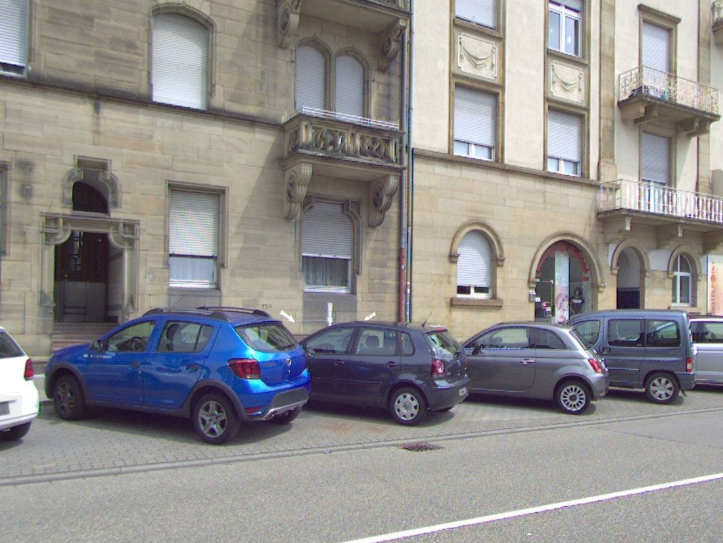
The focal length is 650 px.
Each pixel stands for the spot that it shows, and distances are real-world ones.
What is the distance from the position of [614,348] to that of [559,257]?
7623 mm

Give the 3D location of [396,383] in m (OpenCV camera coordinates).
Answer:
(0.53, 1.63, 9.75)

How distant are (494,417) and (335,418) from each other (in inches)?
99.2

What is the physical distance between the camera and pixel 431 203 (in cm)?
1724

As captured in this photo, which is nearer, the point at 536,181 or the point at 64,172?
the point at 64,172

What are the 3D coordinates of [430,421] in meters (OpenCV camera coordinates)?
(1.06, 2.19, 9.70)

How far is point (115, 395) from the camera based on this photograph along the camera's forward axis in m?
8.76

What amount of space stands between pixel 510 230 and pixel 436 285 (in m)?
3.02

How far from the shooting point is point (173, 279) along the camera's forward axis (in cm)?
1413

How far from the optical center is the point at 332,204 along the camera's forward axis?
635 inches

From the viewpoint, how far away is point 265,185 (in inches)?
589

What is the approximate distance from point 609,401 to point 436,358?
4227mm

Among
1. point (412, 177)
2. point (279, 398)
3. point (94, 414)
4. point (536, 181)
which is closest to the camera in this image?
point (279, 398)

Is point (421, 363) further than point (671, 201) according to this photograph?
No

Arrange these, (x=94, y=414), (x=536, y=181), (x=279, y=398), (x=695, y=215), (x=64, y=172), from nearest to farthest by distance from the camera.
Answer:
(x=279, y=398) < (x=94, y=414) < (x=64, y=172) < (x=536, y=181) < (x=695, y=215)

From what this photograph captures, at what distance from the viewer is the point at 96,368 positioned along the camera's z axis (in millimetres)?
8930

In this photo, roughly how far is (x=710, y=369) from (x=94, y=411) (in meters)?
12.6

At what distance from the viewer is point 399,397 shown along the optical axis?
31.9ft

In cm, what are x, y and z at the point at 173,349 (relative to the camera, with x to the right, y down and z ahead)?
(-244, 98, 842)

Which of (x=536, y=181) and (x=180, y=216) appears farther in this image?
(x=536, y=181)

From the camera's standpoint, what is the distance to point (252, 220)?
14794 millimetres

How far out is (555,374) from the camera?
37.2ft

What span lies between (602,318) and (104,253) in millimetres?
11542
